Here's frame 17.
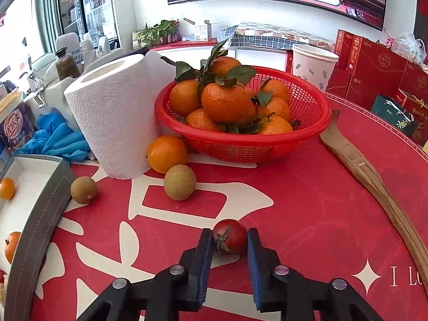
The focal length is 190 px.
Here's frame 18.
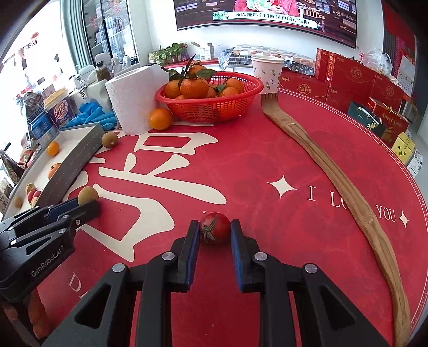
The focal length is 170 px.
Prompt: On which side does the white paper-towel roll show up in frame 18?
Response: Left

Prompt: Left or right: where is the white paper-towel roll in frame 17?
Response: Left

